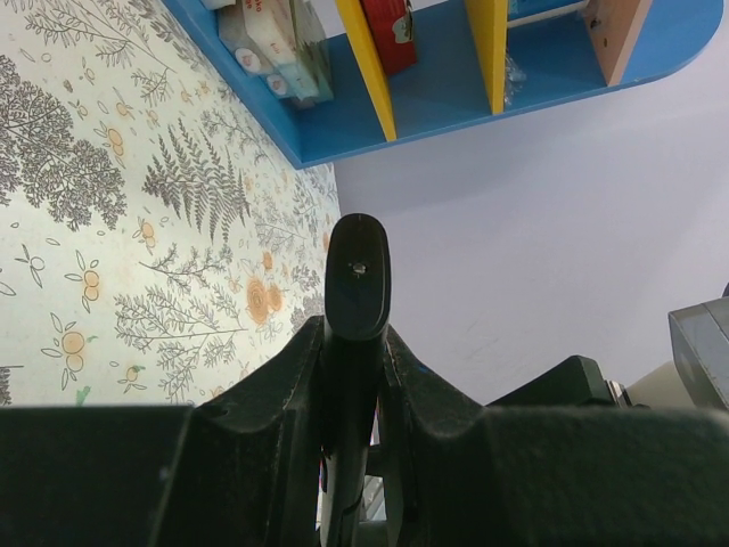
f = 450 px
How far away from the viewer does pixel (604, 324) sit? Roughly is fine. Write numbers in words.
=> Seventy-two centimetres
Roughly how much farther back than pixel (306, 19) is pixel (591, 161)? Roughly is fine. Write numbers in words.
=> Twenty-three centimetres
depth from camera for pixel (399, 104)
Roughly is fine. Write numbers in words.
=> Fifty-eight centimetres
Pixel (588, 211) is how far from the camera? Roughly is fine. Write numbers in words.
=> Seventy-five centimetres
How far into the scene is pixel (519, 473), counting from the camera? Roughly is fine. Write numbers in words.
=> Three centimetres
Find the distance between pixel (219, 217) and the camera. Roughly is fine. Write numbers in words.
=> Thirty-eight centimetres
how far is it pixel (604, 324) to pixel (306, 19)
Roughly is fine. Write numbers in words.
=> Sixty-three centimetres
